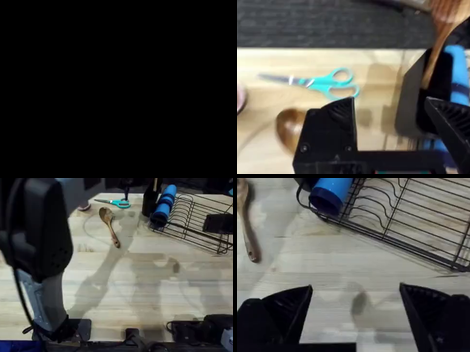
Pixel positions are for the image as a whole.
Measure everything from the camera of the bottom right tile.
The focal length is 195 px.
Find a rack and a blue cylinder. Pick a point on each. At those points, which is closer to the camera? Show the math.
Rack: pixel (430, 221), depth ≈ 45.5 cm
Blue cylinder: pixel (329, 193), depth ≈ 39.6 cm
Depths: 39.6 < 45.5
Answer: blue cylinder
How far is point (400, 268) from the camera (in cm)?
44.7
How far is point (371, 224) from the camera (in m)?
0.47
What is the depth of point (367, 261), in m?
0.46
